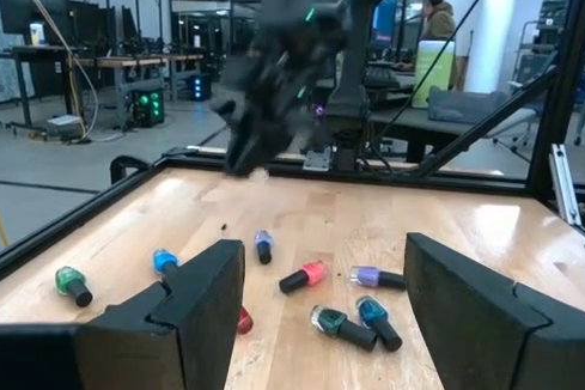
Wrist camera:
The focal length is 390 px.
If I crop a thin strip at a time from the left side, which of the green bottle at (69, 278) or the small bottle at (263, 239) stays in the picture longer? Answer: The small bottle
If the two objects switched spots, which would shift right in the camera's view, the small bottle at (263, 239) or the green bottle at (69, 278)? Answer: The green bottle
